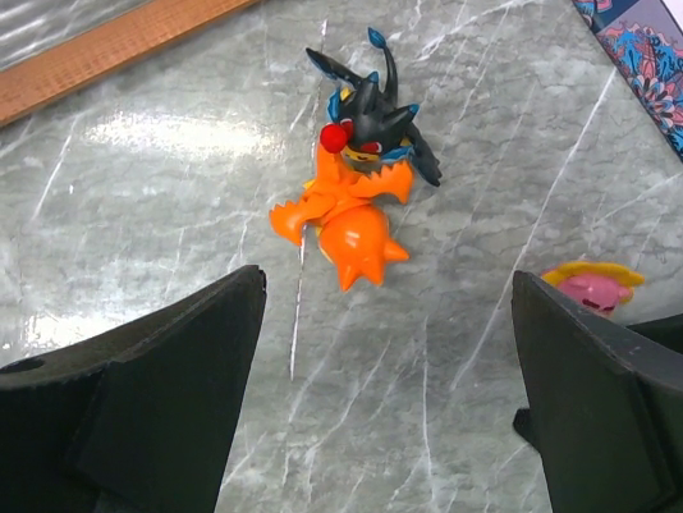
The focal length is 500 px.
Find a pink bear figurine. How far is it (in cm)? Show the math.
Location: (601, 287)
Edge pixels: (563, 263), (630, 300)
Apparent size = sqrt((630 - 563)^2 + (300 - 263)^2) = 77 px
Actual size ≈ 4.4 cm
Distance = focal length * actual size / apparent size = 500 * 4.4 / 77 = 28.6 cm
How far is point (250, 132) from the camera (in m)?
0.282
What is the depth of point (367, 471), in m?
0.299
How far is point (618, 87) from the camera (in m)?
0.321
